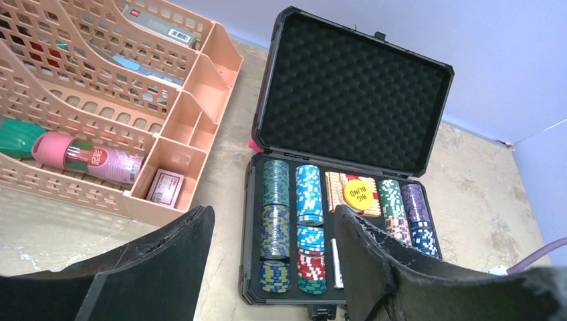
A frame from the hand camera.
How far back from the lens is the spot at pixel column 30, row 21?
about 13.0 in
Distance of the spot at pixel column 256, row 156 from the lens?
about 16.8 in
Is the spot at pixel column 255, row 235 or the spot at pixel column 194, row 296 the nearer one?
the spot at pixel column 194, row 296
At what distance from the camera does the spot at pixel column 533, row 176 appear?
about 30.2 in
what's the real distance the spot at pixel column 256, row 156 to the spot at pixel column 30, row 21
about 12.3 in
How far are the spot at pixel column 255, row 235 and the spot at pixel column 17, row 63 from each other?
about 12.1 in
